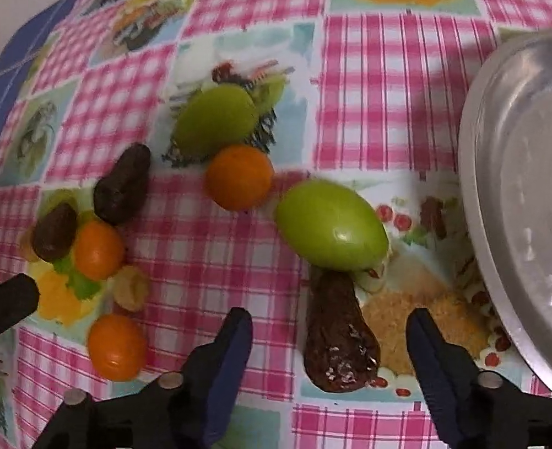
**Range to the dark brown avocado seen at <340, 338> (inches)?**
about 5.4 in

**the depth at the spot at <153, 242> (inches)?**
about 8.1 in

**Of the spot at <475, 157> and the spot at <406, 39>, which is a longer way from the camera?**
the spot at <406, 39>

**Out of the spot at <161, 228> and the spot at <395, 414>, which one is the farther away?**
the spot at <161, 228>

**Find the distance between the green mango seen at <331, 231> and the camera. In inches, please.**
about 5.6 in

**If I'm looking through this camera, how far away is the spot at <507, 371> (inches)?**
about 5.1 in

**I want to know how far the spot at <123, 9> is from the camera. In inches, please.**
about 12.6 in

